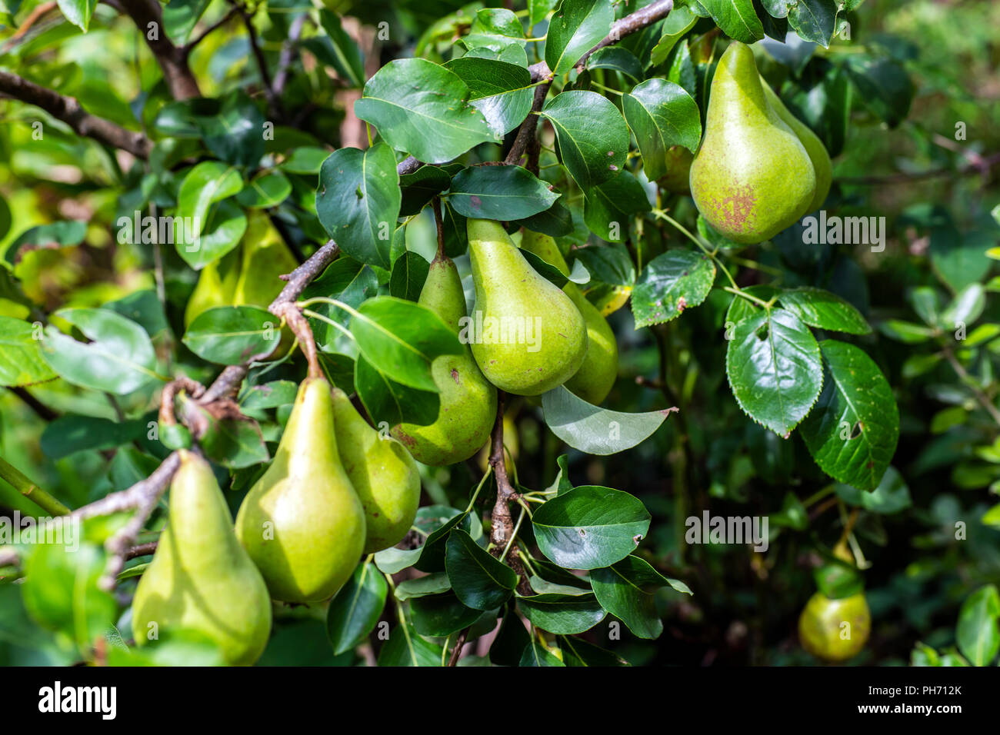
### For a two-finger grasp, how wide is the green leaf at pixel x=852, y=419? Roughly is fine. Use a full sentence.
The estimated width of the green leaf at pixel x=852, y=419 is 5 cm.

### Need to know how long the green leaf at pixel x=852, y=419 is before moving on. Roughly is fine. Use a full sentence.
The longest side of the green leaf at pixel x=852, y=419 is approximately 8 cm.

### real length of the ripening pear at pixel x=304, y=506? Roughly is fine. Use a full sentence.
The maximum extent of the ripening pear at pixel x=304, y=506 is roughly 9 cm.

### Which has the larger distance to the camera, the ripening pear at pixel x=304, y=506 or the green leaf at pixel x=852, y=419? Use a full sentence.
Of the ripening pear at pixel x=304, y=506 and the green leaf at pixel x=852, y=419, the camera is farther from the green leaf.

